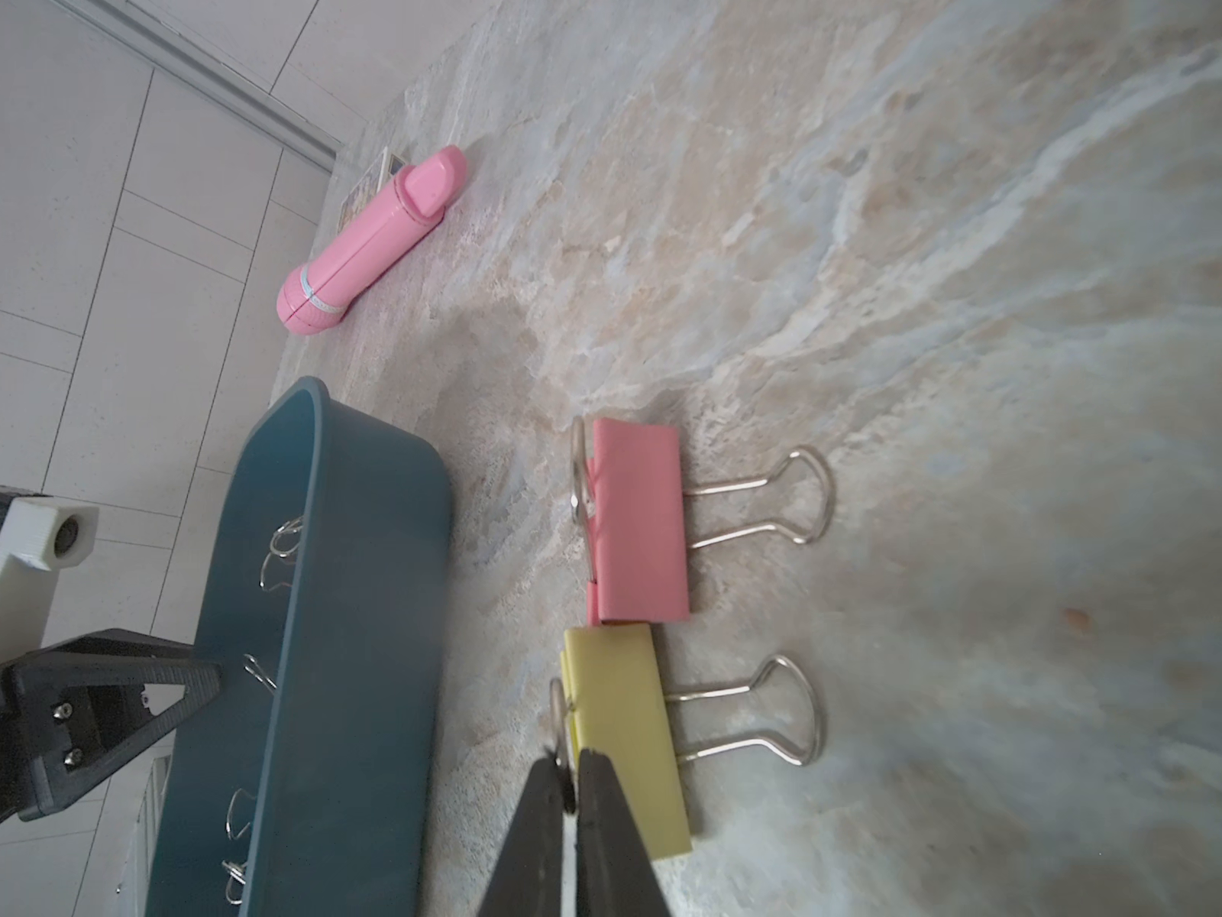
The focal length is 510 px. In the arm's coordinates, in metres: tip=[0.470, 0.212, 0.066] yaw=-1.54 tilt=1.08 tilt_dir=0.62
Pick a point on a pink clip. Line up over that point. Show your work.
Pink clip: at (628, 491)
Where the gripper would land: (709, 760)
Error right in the picture ≈ -0.005 m
Error up in the picture ≈ 0.060 m
Picture right, in the arm's axes = (cos(yaw), sin(yaw)) = (cos(-1.54), sin(-1.54)) = (0.031, -1.000)
Picture up, in the arm's axes = (-sin(yaw), cos(yaw)) = (1.000, 0.031)
Move = error right * picture right + error up * picture up = -0.005 * (0.031, -1.000) + 0.060 * (1.000, 0.031) = (0.060, 0.007) m
New position = tip + move = (0.470, 0.212) + (0.060, 0.007) = (0.530, 0.219) m
Distance to move = sqrt(0.060^2 + 0.007^2) = 0.060 m
Already lined up (within 0.02 m)? 0.060 >= 0.02, so no
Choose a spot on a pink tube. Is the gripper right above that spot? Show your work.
Pink tube: at (324, 284)
Where the gripper would land: (709, 760)
Error right in the picture ≈ -0.266 m
Error up in the picture ≈ 0.270 m
Picture right, in the arm's axes = (cos(yaw), sin(yaw)) = (cos(-1.54), sin(-1.54)) = (0.031, -1.000)
Picture up, in the arm's axes = (-sin(yaw), cos(yaw)) = (1.000, 0.031)
Move = error right * picture right + error up * picture up = -0.266 * (0.031, -1.000) + 0.270 * (1.000, 0.031) = (0.262, 0.274) m
New position = tip + move = (0.470, 0.212) + (0.262, 0.274) = (0.732, 0.486) m
Distance to move = sqrt(0.262^2 + 0.274^2) = 0.379 m
Lined up (within 0.02 m)? 0.379 >= 0.02, so no
